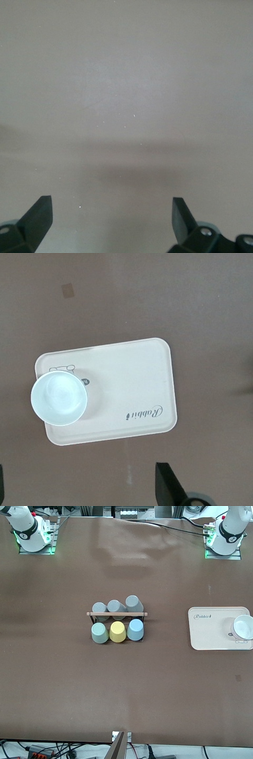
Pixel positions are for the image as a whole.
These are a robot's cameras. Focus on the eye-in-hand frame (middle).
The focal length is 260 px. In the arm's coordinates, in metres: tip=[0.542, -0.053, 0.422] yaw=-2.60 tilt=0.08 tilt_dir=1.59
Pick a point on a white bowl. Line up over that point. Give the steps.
White bowl: at (58, 398)
Where the gripper would land: (99, 369)
Gap right in the image ≈ -0.093 m
Gap up in the image ≈ -0.064 m
Image right, in the arm's axes = (cos(yaw), sin(yaw)) = (cos(-2.60), sin(-2.60)) = (-0.857, -0.516)
Image up, in the arm's axes = (-sin(yaw), cos(yaw)) = (0.516, -0.857)
Move = gap right · image right + gap up · image up = -0.093 · (-0.857, -0.516) + (-0.064) · (0.516, -0.857) = (0.047, 0.103) m
Goal = tip + move = (0.542, -0.053) + (0.047, 0.103) = (0.589, 0.050) m
Length of the move = √(0.047² + 0.103²) = 0.113 m
Lined up before moving (within 0.02 m)? 0.113 ≥ 0.02, so no
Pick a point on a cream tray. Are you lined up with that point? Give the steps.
Cream tray: at (142, 381)
Where the gripper would land: (99, 369)
Gap right in the image ≈ 0.097 m
Gap up in the image ≈ -0.028 m
Image right, in the arm's axes = (cos(yaw), sin(yaw)) = (cos(-2.60), sin(-2.60)) = (-0.857, -0.516)
Image up, in the arm's axes = (-sin(yaw), cos(yaw)) = (0.516, -0.857)
Move = gap right · image right + gap up · image up = 0.097 · (-0.857, -0.516) + (-0.028) · (0.516, -0.857) = (-0.098, -0.026) m
Goal = tip + move = (0.542, -0.053) + (-0.098, -0.026) = (0.444, -0.079) m
Length of the move = √((-0.098)² + (-0.026)²) = 0.101 m
Lined up (within 0.02 m)? 0.101 ≥ 0.02, so no
